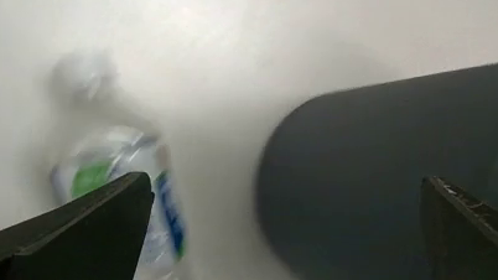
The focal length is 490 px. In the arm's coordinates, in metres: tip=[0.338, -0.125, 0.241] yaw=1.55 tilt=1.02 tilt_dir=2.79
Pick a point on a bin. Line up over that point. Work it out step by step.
Bin: pixel (384, 189)
Spot straight below the gripper: (169, 170)
Offset right in the image ≈ 0.071 m
Offset up in the image ≈ -0.006 m
Image right, in the arm's axes = (cos(yaw), sin(yaw)) = (cos(1.55), sin(1.55)) = (0.021, 1.000)
Image up, in the arm's axes = (-sin(yaw), cos(yaw)) = (-1.000, 0.021)
Move = offset right · image right + offset up · image up = 0.071 · (0.021, 1.000) + (-0.006) · (-1.000, 0.021) = (0.007, 0.071) m
Goal = tip + move = (0.338, -0.125) + (0.007, 0.071) = (0.345, -0.054) m
Distance to move = √(0.007² + 0.071²) = 0.071 m
Already lined up (within 0.02 m)? 0.071 ≥ 0.02, so no
